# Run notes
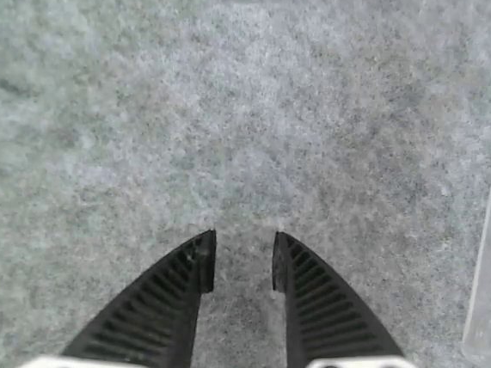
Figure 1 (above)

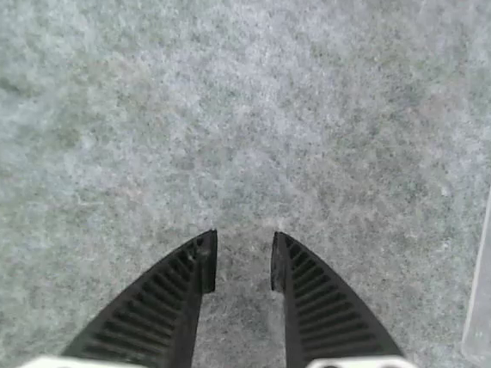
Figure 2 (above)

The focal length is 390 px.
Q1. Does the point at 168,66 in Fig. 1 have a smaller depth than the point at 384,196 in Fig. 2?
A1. Yes.

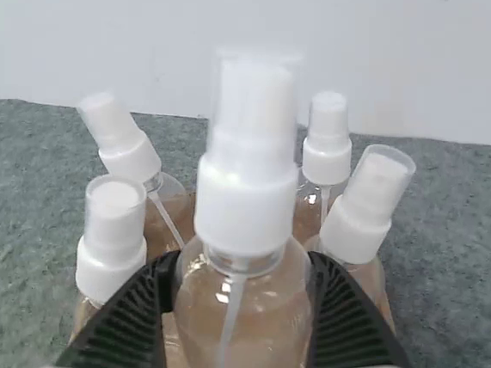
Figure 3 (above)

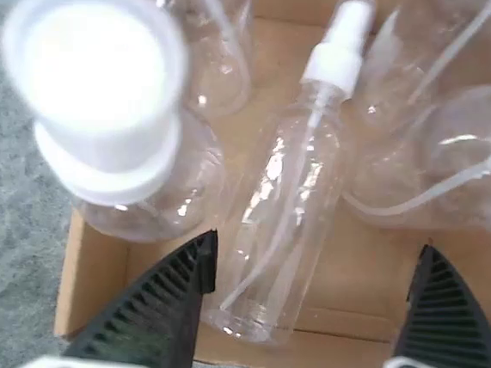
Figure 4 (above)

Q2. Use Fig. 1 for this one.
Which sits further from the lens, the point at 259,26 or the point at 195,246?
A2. The point at 259,26.

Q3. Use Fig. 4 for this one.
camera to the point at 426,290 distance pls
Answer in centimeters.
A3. 10.2 cm.

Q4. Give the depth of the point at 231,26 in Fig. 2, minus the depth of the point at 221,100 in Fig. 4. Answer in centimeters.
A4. -5.2 cm.

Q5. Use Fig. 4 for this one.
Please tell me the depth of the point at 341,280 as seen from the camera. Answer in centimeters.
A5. 19.8 cm.

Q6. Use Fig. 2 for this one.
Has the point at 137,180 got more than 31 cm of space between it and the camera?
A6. No.

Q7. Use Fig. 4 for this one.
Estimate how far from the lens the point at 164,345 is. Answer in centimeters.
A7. 8.8 cm.

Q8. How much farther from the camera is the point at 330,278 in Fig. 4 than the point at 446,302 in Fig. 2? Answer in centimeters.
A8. 3.2 cm.

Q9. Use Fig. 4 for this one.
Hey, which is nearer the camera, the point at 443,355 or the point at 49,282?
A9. The point at 443,355.

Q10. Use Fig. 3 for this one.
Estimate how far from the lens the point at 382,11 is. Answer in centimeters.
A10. 31.8 cm.

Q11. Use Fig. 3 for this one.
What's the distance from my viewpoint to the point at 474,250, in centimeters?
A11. 31.1 cm.

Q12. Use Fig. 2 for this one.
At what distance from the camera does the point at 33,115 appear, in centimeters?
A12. 14.2 cm.

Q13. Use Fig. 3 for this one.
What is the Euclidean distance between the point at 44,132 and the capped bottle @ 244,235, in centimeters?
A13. 42.2 cm.

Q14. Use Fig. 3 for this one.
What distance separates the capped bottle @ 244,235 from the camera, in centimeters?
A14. 9.7 cm.

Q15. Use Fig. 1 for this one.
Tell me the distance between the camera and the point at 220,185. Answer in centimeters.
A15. 14.0 cm.

